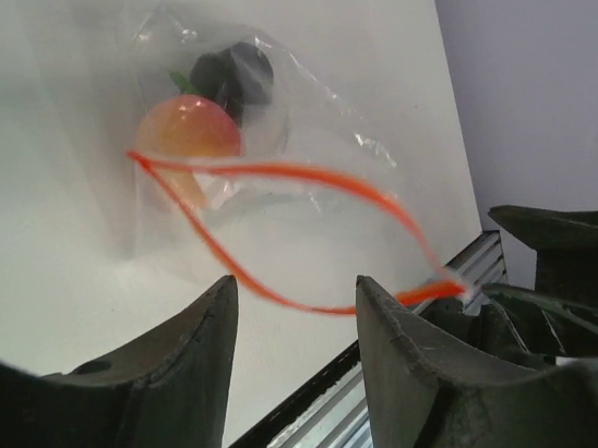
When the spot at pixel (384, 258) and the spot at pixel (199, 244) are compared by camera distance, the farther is the spot at pixel (384, 258).
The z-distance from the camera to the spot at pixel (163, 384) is 7 cm.
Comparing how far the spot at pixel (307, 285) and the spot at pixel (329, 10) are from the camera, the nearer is the spot at pixel (307, 285).
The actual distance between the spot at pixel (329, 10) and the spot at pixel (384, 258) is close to 29 cm.
